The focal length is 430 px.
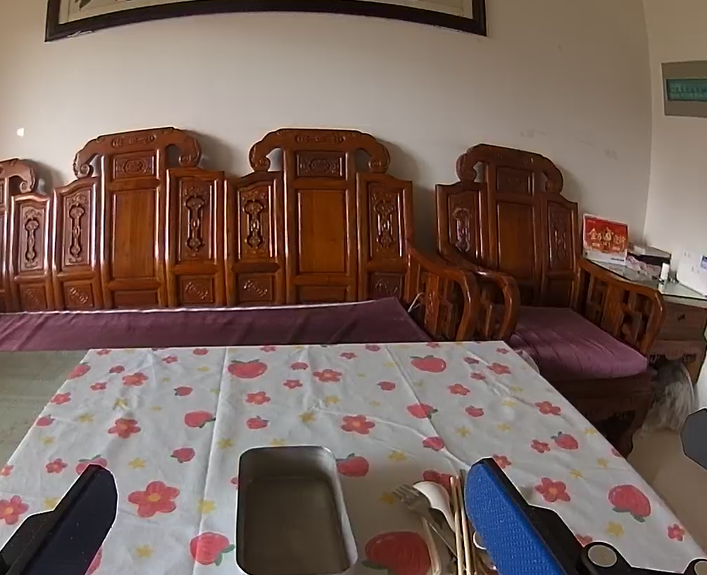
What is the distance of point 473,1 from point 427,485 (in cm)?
183.8

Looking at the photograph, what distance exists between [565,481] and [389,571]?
0.326 meters

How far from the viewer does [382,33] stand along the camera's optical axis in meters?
1.516

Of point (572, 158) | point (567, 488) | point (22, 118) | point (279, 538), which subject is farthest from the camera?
point (572, 158)

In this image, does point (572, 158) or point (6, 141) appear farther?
point (572, 158)

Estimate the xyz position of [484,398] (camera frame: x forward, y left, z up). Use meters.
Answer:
(0.787, -0.255, -0.205)

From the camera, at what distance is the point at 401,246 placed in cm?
164.4

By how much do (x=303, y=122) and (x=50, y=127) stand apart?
103.9cm

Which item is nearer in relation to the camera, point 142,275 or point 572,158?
point 142,275

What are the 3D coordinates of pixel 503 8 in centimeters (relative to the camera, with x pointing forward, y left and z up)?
(154.9, -69.8, 124.1)

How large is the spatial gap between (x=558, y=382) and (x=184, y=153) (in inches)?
58.33

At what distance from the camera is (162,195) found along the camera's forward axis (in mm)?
1473

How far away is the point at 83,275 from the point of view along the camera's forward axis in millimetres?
1427

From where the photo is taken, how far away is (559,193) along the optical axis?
5.725 ft

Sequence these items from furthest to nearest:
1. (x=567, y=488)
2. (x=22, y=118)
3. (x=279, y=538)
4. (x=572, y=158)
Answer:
(x=572, y=158) → (x=22, y=118) → (x=567, y=488) → (x=279, y=538)

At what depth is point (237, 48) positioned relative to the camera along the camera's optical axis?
4.731 ft

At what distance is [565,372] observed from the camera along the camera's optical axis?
1.166m

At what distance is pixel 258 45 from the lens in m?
1.455

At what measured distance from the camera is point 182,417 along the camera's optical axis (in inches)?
25.63

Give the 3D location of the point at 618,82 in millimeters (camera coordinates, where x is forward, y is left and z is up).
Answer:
(1715, -1367, 1070)

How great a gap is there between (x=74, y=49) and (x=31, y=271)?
3.102ft

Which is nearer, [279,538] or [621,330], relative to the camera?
[279,538]

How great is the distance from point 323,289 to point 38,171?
1.289 meters
